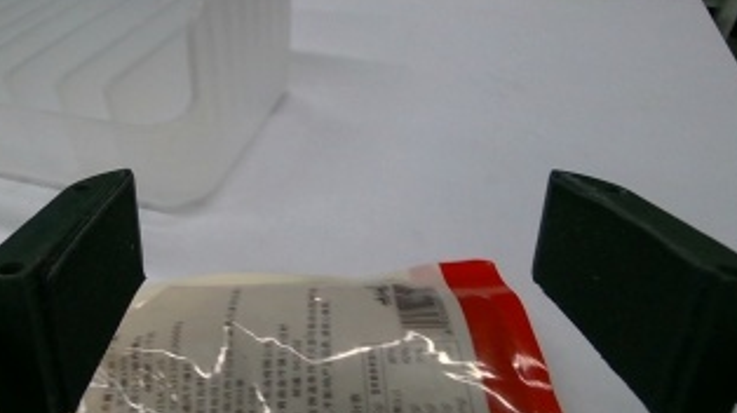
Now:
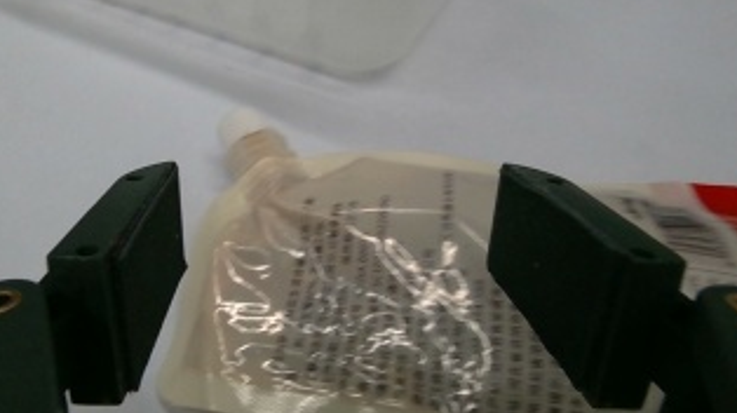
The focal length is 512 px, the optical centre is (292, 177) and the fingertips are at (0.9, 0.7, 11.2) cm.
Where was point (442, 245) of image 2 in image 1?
[226, 358]
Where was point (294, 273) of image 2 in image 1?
[102, 408]
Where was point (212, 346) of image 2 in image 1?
out of view
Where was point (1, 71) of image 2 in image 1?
out of view
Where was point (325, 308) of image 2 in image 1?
out of view
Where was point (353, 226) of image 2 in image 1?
[151, 355]
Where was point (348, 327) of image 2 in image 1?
out of view
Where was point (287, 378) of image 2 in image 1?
out of view
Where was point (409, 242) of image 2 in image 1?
[199, 361]
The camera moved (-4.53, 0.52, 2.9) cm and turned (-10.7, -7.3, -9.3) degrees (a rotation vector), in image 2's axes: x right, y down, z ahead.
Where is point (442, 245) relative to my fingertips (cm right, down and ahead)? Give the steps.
In image 1: (226, 358)
Lens distortion: small
Without the rotation = (226, 358) rotated by (10.7, 7.3, 9.3) degrees = (274, 248)
Disparity in x = 274 − 442 = -168 px
Pixels from centre = 274 − 292 = -18 px
Depth = (focal length × move right − pixels from centre × move ahead) / disparity = (512 × (-4.53) − (-18) × 2.9) / (-168) = (-2319.36 − (-52.2)) / (-168) = -2267.16 / (-168) = 13.5 cm
Right of the camera = (x − centre x) × depth / focal length = (442 − 292) × 13.5 / 512 = 4.0 cm
Down from the camera = (y − centre y) × depth / focal length = (245 − 177) × 13.5 / 512 = 1.8 cm
Offset = (right, down, depth) − fingertips = (4.0, 1.8, 13.5) − (0.9, 0.7, 11.2) = (3.1, 1.1, 2.3) cm
If I closed now, would that point be between the fingertips? no
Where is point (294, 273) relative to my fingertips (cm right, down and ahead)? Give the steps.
In image 1: (102, 408)
Lens distortion: small
Without the rotation = (102, 408) rotated by (10.7, 7.3, 9.3) degrees = (158, 270)
Disparity in x = 158 − 294 = -136 px
Pixels from centre = 158 − 292 = -134 px
Depth = (focal length × move right − pixels from centre × move ahead) / disparity = (512 × (-4.53) − (-134) × 2.9) / (-136) = (-2319.36 − (-388.6)) / (-136) = -1930.76 / (-136) = 14.2 cm
Right of the camera = (x − centre x) × depth / focal length = (294 − 292) × 14.2 / 512 = 0.1 cm
Down from the camera = (y − centre y) × depth / focal length = (273 − 177) × 14.2 / 512 = 2.7 cm
Offset = (right, down, depth) − fingertips = (0.1, 2.7, 14.2) − (0.9, 0.7, 11.2) = (-0.8, 2.0, 3.0) cm
If I closed now, would that point be between the fingertips? no
